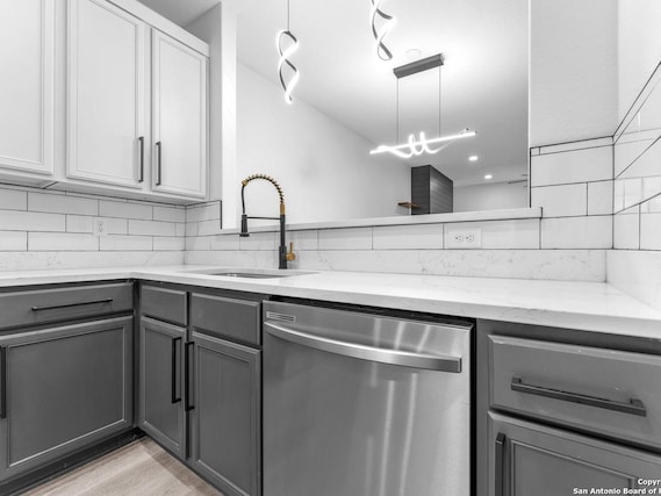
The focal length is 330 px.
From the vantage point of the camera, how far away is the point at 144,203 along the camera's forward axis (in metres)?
2.30

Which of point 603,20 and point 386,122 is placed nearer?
point 603,20

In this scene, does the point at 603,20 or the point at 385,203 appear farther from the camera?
the point at 385,203

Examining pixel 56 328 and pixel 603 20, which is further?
pixel 56 328

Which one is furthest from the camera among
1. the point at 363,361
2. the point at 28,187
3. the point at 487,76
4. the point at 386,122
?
the point at 386,122

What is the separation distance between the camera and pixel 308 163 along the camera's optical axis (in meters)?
3.91

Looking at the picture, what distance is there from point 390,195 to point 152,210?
469 cm

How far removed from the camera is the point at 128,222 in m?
2.22

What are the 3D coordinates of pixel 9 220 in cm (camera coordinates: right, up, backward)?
(-171, 15, -174)

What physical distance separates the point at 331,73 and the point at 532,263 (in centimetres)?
280

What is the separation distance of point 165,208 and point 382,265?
5.73 ft

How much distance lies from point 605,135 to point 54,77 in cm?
240

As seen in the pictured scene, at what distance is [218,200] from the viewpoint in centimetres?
228

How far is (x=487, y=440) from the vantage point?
2.29 ft

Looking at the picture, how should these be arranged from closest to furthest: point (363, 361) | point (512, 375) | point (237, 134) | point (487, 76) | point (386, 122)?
point (512, 375) < point (363, 361) < point (237, 134) < point (487, 76) < point (386, 122)

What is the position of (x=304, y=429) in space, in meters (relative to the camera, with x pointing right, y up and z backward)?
(-0.08, -0.55, -1.00)

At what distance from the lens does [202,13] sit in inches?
93.6

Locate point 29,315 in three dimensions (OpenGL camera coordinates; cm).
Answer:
(-123, -27, -133)

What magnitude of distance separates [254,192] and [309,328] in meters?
2.29

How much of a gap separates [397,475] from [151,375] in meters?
1.27

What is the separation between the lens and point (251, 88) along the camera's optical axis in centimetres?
308

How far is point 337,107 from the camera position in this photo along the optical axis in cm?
408

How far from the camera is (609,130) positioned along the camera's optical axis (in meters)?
1.14
